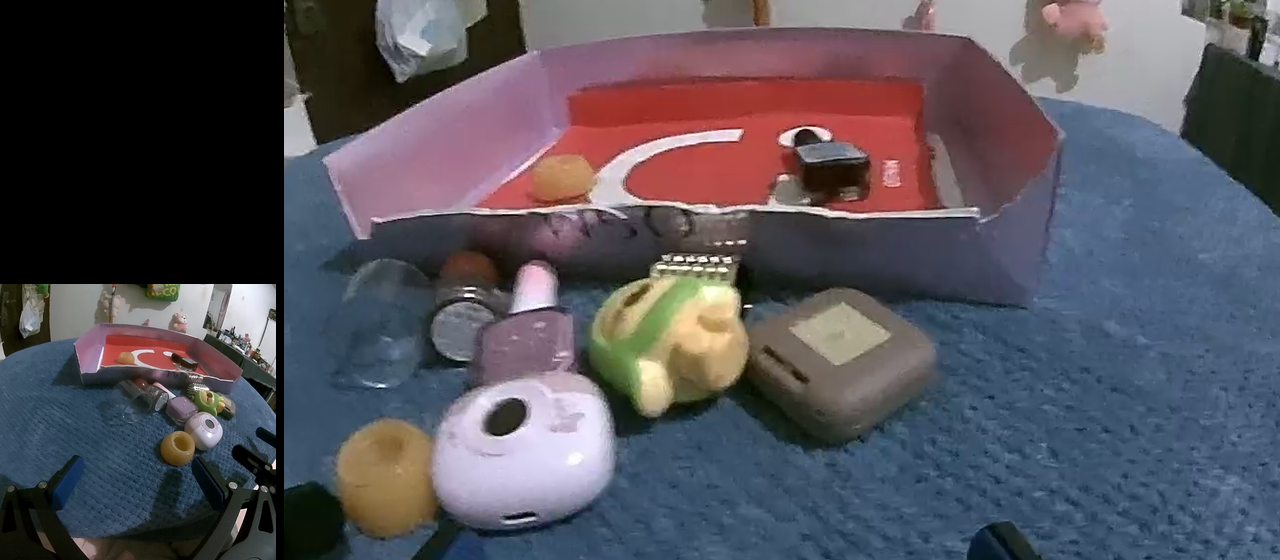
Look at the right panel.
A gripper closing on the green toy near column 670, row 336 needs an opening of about 46 millimeters.
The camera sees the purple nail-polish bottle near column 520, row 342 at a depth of 179 millimeters.
